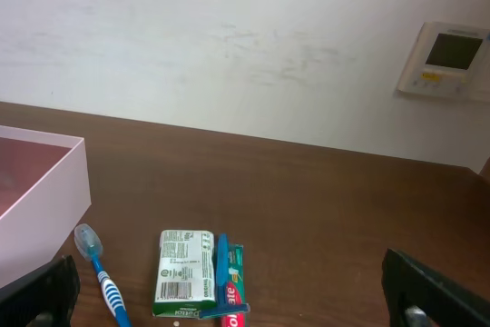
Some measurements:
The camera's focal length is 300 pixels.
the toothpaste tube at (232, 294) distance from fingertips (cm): 17.8
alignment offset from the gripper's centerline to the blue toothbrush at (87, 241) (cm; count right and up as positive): (-13.1, -12.0)
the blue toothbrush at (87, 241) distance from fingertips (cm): 23.8
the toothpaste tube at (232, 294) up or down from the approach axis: down
